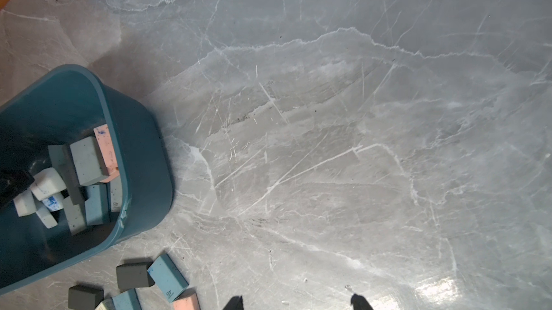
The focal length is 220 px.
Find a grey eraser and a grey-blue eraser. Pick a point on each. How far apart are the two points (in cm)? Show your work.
Grey eraser: pixel (87, 155), depth ≈ 23.0 cm
Grey-blue eraser: pixel (168, 278), depth ≈ 23.8 cm
Difference across the image ≈ 15.0 cm
Depth difference = 23.8 − 23.0 = 0.8 cm
Total distance = √(difference across the image² + depth difference²) = √(15.0² + 0.8²) = 15.0 cm
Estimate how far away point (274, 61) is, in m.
0.220
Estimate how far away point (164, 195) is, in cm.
22.6
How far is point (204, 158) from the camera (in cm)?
23.9
